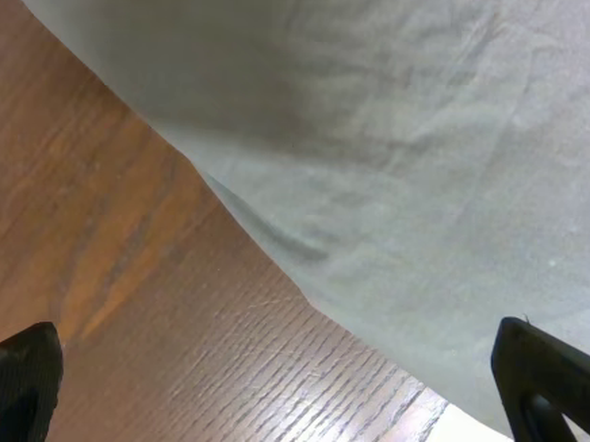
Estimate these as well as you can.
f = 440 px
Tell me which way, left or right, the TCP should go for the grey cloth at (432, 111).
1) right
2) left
1

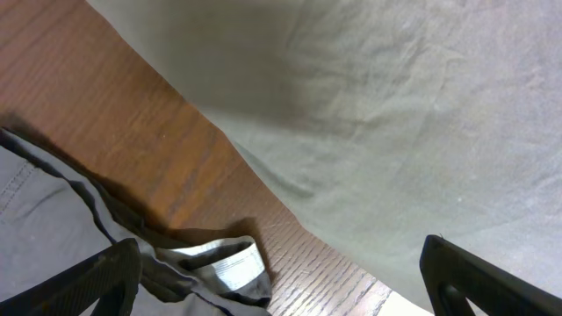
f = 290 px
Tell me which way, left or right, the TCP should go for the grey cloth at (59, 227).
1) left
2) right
1

